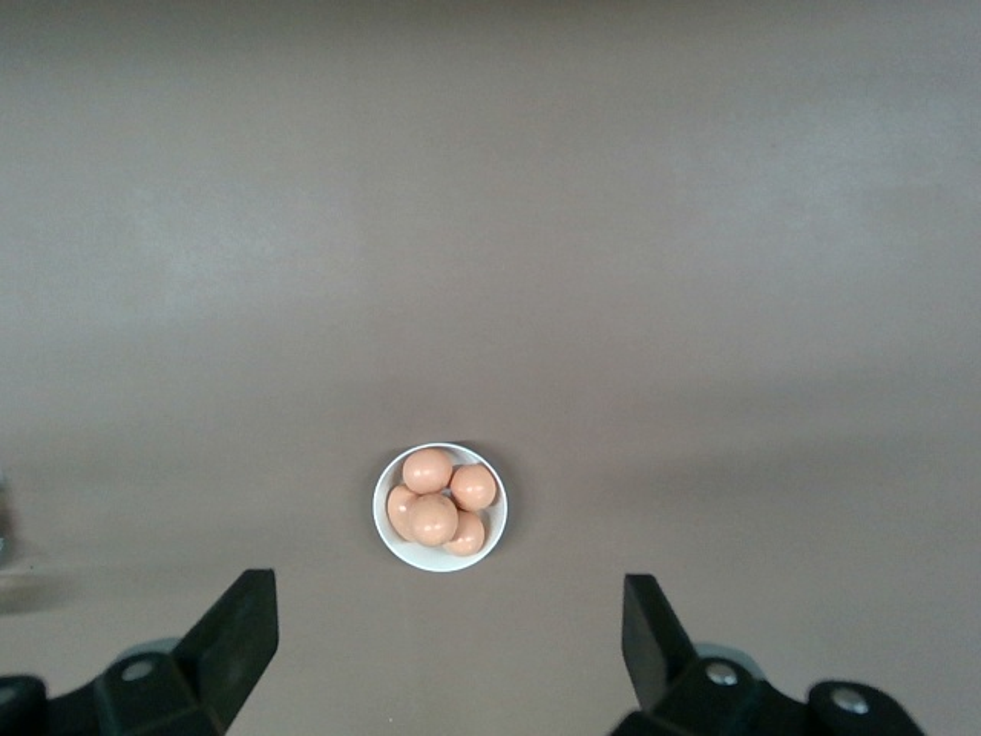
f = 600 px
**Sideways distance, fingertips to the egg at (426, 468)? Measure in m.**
0.044 to the left

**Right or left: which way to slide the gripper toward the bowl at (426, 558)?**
left

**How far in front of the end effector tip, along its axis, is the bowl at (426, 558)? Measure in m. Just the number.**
0.358

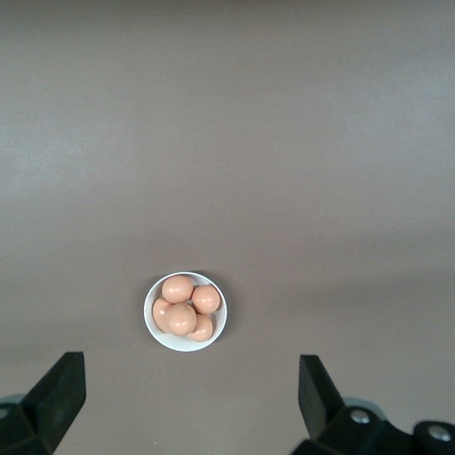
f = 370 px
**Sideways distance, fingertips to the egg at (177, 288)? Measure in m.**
0.044 to the left

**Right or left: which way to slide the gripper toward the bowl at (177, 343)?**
left

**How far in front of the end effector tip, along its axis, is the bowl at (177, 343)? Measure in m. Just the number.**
0.358

